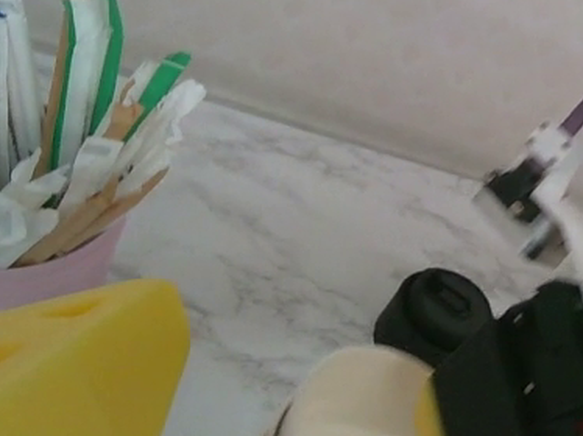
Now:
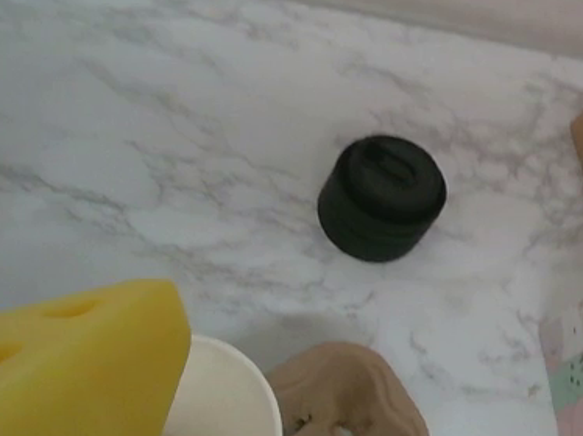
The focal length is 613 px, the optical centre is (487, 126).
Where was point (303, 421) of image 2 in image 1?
out of view
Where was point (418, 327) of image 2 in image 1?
out of view
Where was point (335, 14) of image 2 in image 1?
[398, 162]
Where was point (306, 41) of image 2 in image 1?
[372, 182]
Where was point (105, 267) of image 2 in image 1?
[186, 366]
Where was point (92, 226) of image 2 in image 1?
hidden
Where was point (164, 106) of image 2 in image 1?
[249, 227]
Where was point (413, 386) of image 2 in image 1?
out of view
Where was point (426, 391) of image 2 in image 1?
out of view
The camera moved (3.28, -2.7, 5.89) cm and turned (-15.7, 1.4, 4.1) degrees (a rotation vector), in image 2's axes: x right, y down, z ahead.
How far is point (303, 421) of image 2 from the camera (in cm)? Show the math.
Match in image 1: out of view, so can't triangulate
Depth ≈ 37.3 cm
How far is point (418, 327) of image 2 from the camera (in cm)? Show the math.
Match in image 1: out of view, so can't triangulate
Depth ≈ 46.2 cm
